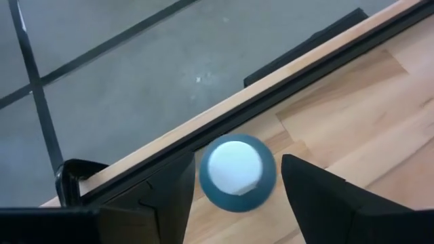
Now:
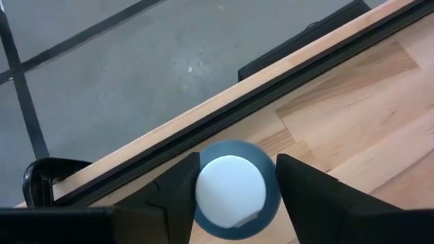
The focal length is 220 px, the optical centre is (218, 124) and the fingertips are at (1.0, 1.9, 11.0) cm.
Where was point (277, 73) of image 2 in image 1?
[275, 81]
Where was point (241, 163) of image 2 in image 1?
[243, 147]
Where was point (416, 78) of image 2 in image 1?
[405, 82]
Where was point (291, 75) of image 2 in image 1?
[288, 82]
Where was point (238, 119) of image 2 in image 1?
[241, 123]
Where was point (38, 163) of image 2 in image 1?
[67, 163]
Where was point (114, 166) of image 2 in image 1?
[129, 167]
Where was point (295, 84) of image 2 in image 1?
[292, 90]
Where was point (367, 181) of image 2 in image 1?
[362, 176]
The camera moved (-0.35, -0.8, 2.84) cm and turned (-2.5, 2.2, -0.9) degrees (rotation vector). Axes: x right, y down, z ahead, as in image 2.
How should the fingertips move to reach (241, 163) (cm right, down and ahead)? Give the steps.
Same point in image 1: (243, 147)
Lens distortion: small
Corrected for the turn = (243, 147) rotated by (2.5, -2.2, 0.9) degrees = (234, 138)
Shift in y = 138 - 163 = -25 px
Pixels from centre = 138 - 124 = 14 px
Depth = (focal length * move down - pixels from centre * move ahead) / shift = (220 * (-0.8) - 14 * 2.84) / (-25) = (-176 - 39.76) / (-25) = -215.76 / (-25) = 8.6 cm
Right of the camera = (x - centre x) * depth / focal length = (241 - 218) * 8.6 / 220 = 0.9 cm
Down from the camera = (y - centre y) * depth / focal length = (163 - 124) * 8.6 / 220 = 1.5 cm
From the fingertips = (right, down, depth) - fingertips = (0.9, 1.5, 8.6) - (1.0, 1.9, 11.0) = (-0.1, -0.4, -2.4) cm
Would the fingertips close on that exact spot? maybe
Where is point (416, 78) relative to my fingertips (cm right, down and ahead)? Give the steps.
Same point in image 1: (405, 82)
Lens distortion: small
Corrected for the turn = (405, 82) rotated by (2.5, -2.2, 0.9) degrees = (393, 76)
Shift in x = 393 - 416 = -23 px
Pixels from centre = 393 - 218 = 175 px
Depth = (focal length * move right - pixels from centre * move ahead) / shift = (220 * (-0.35) - 175 * 2.84) / (-23) = (-77 - 497) / (-23) = -574 / (-23) = 25.0 cm
Right of the camera ~ 22.8 cm
Down from the camera ~ -5.2 cm
From the fingertips = (right, down, depth) - fingertips = (22.8, -5.2, 25.0) - (1.0, 1.9, 11.0) = (21.8, -7.1, 14.0) cm
Would the fingertips close on that exact spot? no
